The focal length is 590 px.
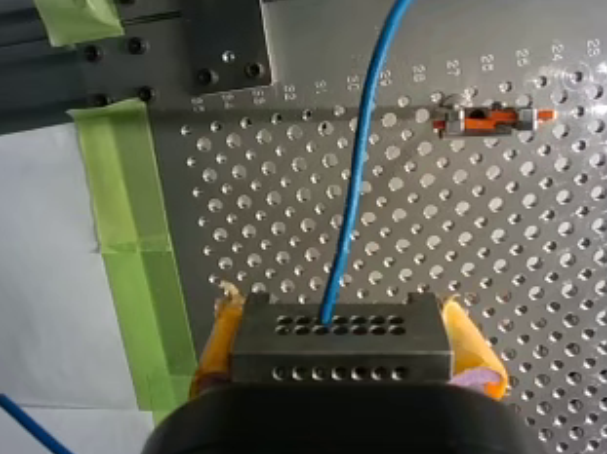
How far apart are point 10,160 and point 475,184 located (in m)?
0.308

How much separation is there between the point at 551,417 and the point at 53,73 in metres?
0.400

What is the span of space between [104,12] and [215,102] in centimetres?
8.7

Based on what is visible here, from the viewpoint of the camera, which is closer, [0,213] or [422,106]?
[422,106]

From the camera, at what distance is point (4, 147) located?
408 mm

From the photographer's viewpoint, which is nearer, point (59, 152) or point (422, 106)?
point (422, 106)

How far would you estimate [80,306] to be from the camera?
0.424 meters

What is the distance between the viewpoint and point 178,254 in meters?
0.403

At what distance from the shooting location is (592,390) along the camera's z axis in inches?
14.93

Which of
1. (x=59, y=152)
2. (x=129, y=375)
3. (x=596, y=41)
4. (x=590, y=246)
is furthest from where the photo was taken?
(x=129, y=375)

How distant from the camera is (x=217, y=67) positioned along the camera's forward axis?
0.369 meters

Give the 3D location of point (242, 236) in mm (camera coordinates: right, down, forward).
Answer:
(-40, 7, 393)

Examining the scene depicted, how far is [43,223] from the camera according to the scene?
415 mm

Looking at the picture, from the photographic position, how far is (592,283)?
0.362m

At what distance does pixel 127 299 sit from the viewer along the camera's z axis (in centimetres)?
41.6

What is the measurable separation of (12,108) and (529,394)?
396 millimetres

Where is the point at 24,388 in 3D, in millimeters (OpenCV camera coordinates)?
(-208, 121, 448)
